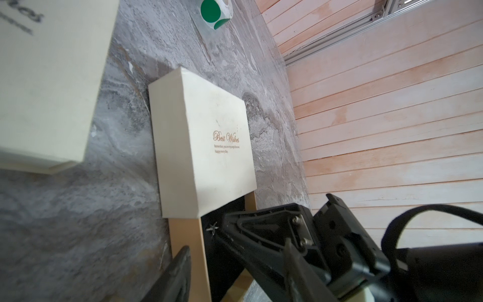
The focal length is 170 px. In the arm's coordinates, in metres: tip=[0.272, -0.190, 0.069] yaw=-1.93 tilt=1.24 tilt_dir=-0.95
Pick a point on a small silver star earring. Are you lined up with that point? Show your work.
Small silver star earring: at (212, 228)
Going straight down, the gripper lands at: (205, 249)
Gap right in the image ~ 0.021 m
Gap up in the image ~ 0.012 m
Image right, in the arm's axes = (cos(yaw), sin(yaw)) = (cos(-1.93), sin(-1.93)) = (-0.352, -0.936)
Image up, in the arm's axes = (-sin(yaw), cos(yaw)) = (0.936, -0.352)
Move = gap right * image right + gap up * image up = 0.021 * (-0.352, -0.936) + 0.012 * (0.936, -0.352) = (0.004, -0.024) m
Target = tip + move = (0.272, -0.190) + (0.004, -0.024) = (0.276, -0.214) m
Length of the move = sqrt(0.004**2 + (-0.024)**2) = 0.024 m
Lined up (within 0.02 m)? 0.024 >= 0.02, so no
